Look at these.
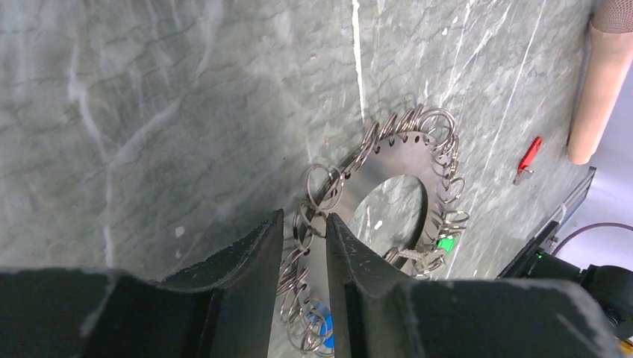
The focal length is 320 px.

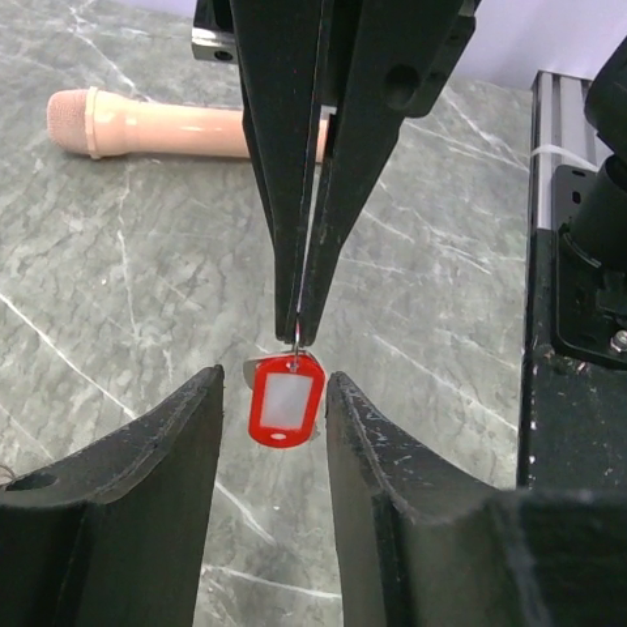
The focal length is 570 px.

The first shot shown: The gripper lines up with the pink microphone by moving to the right.
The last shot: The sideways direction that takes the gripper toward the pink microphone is left.
